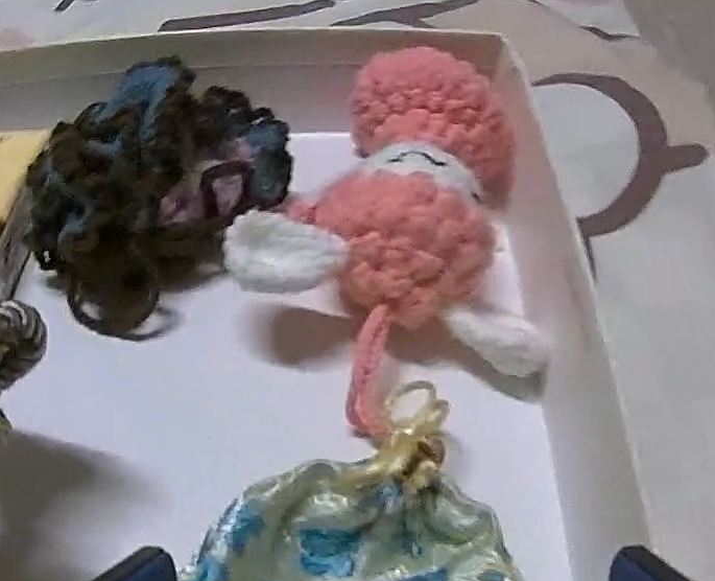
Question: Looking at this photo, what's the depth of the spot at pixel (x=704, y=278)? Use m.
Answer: 0.258 meters.

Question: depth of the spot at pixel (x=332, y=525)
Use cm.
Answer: 18.8 centimeters.

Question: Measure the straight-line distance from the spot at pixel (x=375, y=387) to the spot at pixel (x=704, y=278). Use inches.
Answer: 5.0 inches.

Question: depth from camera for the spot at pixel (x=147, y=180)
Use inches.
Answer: 9.6 inches.

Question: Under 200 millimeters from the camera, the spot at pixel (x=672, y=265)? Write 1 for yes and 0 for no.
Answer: 0

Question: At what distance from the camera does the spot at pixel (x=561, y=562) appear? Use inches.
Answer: 8.1 inches.

